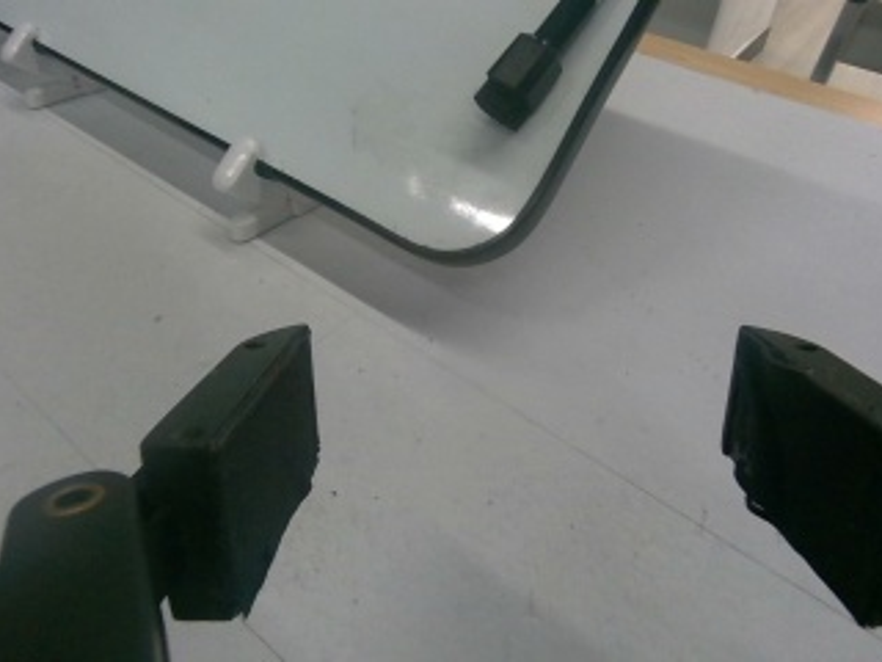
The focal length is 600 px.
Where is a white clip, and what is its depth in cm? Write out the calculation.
Location: (279, 202)
Edges: (237, 145), (275, 225)
Size in pixels = sqrt((275 - 237)**2 + (225 - 145)**2) = 89 px
True size ~ 3.6 cm
Distance = focal length * true size / size in pixels = 600 * 3.6 / 89 = 24.3 cm
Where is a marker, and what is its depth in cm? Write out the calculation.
Location: (527, 67)
Edges: (517, 37), (561, 70)
Size in pixels = sqrt((561 - 517)**2 + (70 - 37)**2) = 55 px
True size ~ 1.7 cm
Distance = focal length * true size / size in pixels = 600 * 1.7 / 55 = 18.5 cm
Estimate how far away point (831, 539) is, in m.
0.078
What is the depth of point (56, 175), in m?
0.269
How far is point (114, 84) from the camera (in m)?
0.265
